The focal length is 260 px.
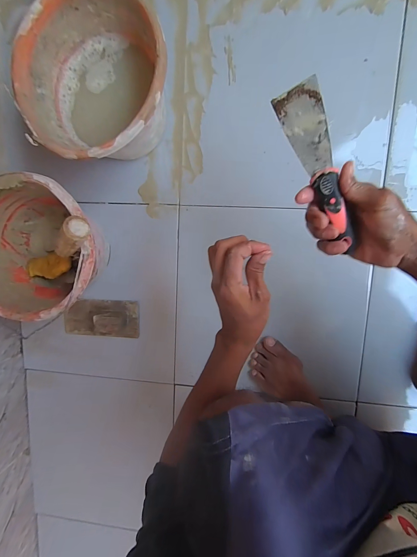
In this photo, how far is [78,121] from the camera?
0.471 metres

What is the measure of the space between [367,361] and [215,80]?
0.644m

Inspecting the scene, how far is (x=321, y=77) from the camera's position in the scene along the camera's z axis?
0.502 metres

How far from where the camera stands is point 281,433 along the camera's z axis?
0.666 ft

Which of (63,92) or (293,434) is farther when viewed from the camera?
(63,92)

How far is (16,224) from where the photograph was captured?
1.702ft

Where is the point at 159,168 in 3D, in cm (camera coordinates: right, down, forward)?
(-10.1, -22.6, 54.2)

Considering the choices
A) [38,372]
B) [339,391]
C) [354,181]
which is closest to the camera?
[354,181]

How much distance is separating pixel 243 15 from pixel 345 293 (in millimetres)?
574

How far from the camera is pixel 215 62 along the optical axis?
0.504 m

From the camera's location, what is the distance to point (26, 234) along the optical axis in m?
0.548

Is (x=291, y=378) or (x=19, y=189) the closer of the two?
(x=19, y=189)

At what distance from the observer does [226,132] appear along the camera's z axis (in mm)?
524

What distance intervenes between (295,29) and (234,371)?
61.4 cm

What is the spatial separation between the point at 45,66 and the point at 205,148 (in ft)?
0.953

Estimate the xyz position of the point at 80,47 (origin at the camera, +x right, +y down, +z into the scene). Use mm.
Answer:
(-217, -391, 446)

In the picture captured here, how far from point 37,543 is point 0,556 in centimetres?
12.7

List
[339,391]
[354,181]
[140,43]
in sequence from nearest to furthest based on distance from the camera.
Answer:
[354,181] < [140,43] < [339,391]

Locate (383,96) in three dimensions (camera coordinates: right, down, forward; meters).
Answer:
(0.323, -0.336, 0.486)

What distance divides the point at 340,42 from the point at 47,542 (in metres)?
1.355

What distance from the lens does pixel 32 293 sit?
20.26 inches

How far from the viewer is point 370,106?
49.4cm

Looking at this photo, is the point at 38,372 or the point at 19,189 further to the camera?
the point at 38,372
